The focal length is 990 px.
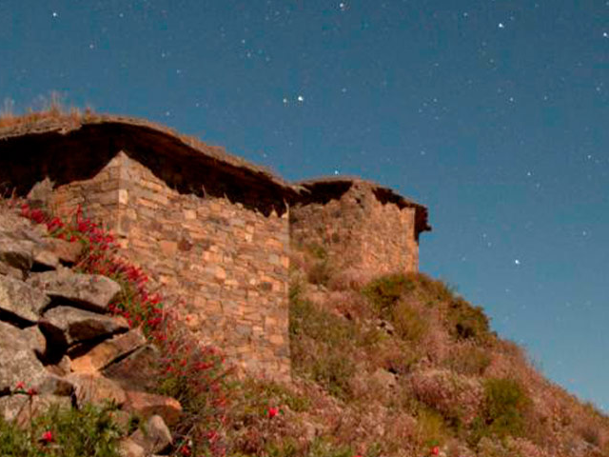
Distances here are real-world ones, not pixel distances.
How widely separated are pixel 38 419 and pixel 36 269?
1.96m

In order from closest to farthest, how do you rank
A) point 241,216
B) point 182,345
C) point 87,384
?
point 87,384 < point 182,345 < point 241,216

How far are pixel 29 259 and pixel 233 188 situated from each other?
5421 millimetres

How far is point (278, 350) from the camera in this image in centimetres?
1408

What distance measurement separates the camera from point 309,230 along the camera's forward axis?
27.6 meters

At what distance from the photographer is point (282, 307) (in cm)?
1431

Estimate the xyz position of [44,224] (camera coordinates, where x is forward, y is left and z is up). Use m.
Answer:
(11.43, 2.80, 0.05)

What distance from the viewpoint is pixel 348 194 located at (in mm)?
27449

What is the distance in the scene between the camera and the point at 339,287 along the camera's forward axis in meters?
23.0

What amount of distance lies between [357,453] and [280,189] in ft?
15.4

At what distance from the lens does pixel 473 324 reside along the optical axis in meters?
22.9

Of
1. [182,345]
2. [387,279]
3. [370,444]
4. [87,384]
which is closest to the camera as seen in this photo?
[87,384]

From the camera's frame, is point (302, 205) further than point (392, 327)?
Yes

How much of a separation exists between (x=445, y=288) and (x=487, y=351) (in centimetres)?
362

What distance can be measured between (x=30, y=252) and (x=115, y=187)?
358cm

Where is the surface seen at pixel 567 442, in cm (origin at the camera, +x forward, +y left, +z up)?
(1786, -484, -396)

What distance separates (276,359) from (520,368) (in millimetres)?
9109

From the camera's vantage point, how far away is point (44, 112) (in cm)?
1484

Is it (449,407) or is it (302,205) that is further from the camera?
(302,205)

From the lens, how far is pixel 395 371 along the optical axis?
18.0m

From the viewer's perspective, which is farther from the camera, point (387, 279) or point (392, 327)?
point (387, 279)

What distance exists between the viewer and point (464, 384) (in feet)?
56.5

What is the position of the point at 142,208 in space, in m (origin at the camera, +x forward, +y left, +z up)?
(12.78, 1.97, 0.24)
